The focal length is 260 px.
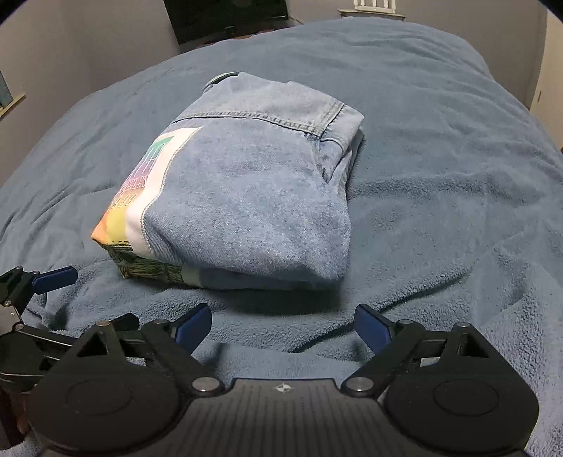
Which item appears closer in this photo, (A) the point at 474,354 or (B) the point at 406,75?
(A) the point at 474,354

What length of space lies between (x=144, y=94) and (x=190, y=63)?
0.15 metres

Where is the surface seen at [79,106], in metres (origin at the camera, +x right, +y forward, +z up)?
(-0.624, 0.530, 0.423)

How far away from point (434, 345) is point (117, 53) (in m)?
2.33

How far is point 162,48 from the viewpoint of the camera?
132.4cm

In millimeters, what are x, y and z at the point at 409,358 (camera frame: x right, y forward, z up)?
(40, 70, -36)

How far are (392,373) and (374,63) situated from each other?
44.5cm

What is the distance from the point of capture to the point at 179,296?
0.16m

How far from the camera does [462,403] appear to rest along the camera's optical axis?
42 millimetres

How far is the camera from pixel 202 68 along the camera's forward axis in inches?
16.03

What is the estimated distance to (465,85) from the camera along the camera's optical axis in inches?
10.65

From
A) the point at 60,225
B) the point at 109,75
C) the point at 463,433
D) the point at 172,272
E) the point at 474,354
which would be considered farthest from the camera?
the point at 109,75

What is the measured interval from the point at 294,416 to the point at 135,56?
2232 mm

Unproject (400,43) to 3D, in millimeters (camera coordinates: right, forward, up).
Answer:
(249, 390, 429)

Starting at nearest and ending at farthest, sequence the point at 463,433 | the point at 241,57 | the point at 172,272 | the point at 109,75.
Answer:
the point at 463,433
the point at 172,272
the point at 241,57
the point at 109,75

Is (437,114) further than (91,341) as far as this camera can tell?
Yes

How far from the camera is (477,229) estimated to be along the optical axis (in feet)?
0.51

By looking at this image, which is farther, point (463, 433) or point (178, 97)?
point (178, 97)

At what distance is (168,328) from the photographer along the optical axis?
88 mm

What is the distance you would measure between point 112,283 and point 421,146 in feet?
1.00

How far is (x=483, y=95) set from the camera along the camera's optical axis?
253 millimetres

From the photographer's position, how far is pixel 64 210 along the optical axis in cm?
24.2

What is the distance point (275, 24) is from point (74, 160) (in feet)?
5.07
